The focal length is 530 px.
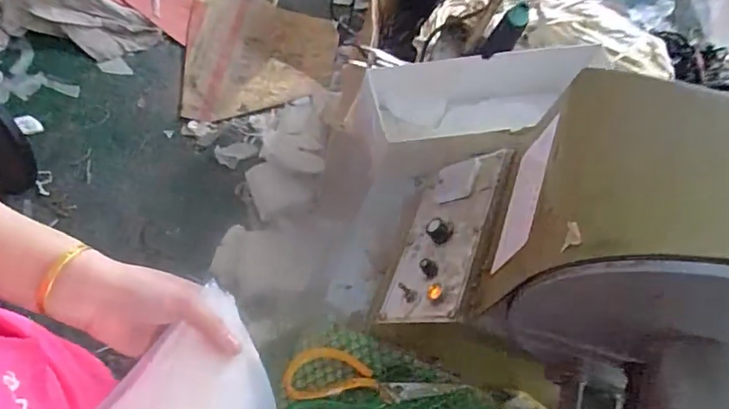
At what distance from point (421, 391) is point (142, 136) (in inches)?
54.42

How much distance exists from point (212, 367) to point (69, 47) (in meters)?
1.742

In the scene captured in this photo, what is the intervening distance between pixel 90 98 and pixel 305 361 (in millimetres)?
1468

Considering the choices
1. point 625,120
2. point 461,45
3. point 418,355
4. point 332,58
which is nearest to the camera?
point 625,120

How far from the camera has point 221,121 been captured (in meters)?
1.684

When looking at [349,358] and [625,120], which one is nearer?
[625,120]

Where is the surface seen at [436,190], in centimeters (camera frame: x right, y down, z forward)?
(8.4, -1.5, 63.6)

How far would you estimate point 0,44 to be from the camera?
164.8 centimetres

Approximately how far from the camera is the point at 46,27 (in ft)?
5.580

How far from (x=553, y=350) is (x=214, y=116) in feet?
4.850

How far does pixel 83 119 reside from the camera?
1634mm

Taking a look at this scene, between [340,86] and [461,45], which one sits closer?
[461,45]

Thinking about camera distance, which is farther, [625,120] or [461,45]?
[461,45]

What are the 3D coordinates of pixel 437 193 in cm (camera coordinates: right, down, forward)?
(8.4, -1.2, 63.3)

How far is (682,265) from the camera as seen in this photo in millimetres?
303

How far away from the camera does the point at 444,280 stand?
54.2 centimetres

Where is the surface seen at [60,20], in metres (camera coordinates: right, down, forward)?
(-1.008, -0.609, 1.719)

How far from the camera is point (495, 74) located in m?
0.757

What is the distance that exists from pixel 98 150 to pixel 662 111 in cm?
158.6

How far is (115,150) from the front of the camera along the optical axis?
5.269 ft

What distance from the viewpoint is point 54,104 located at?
1.634 m

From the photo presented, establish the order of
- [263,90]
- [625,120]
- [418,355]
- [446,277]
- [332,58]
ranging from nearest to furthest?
[625,120] < [446,277] < [418,355] < [263,90] < [332,58]

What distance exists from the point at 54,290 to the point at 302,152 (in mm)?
1243
